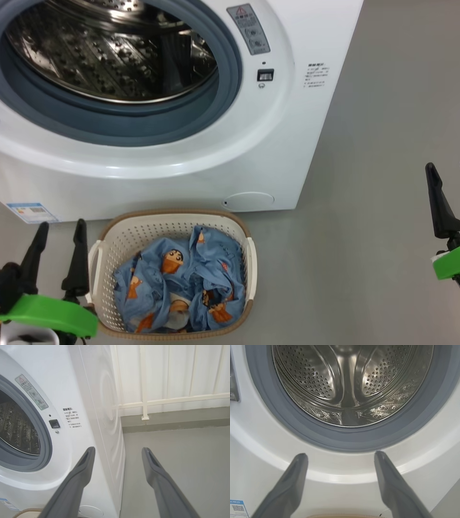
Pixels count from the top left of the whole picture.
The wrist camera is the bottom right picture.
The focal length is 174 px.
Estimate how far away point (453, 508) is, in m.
0.659
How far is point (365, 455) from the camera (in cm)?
37.9
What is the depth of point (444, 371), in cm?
28.2
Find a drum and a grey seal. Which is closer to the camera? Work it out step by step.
Drum: pixel (349, 366), depth ~ 59.6 cm
Grey seal: pixel (345, 440), depth ~ 36.1 cm
Compare the depths: 36.1 < 59.6
Closer to the camera: grey seal
